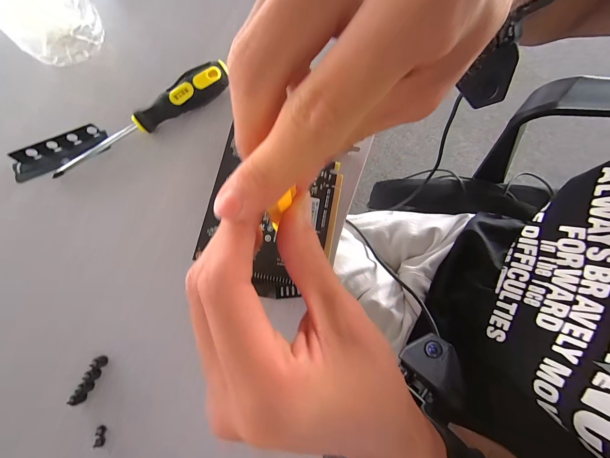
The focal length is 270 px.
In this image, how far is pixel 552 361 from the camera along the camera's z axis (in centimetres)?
22.8

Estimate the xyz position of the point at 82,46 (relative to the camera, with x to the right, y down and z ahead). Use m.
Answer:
(-0.253, -0.208, 0.310)

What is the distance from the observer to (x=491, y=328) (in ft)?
0.926

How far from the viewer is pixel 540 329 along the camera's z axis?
0.811 ft

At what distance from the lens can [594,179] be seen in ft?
0.753

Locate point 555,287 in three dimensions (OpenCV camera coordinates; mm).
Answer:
(232, 54, 252)

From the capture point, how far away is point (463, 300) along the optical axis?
0.344 meters

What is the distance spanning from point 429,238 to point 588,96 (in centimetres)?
27.4

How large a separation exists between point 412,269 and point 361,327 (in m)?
0.304

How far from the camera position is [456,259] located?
0.381 meters

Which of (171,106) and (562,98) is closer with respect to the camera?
(171,106)

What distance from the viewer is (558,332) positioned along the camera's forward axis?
0.774 ft

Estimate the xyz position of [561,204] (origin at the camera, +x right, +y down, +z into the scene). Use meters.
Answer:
(0.235, -0.022, 0.250)

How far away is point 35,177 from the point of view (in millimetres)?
272

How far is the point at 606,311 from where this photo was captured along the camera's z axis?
21.7cm

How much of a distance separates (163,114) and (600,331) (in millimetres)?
431

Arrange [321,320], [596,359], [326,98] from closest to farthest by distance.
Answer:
[326,98] → [321,320] → [596,359]

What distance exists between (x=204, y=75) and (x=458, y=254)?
1.263 feet

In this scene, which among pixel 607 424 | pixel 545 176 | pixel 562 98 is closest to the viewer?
pixel 607 424

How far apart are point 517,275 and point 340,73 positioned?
0.307m

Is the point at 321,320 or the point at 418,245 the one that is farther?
the point at 418,245

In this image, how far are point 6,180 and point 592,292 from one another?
1.806 feet
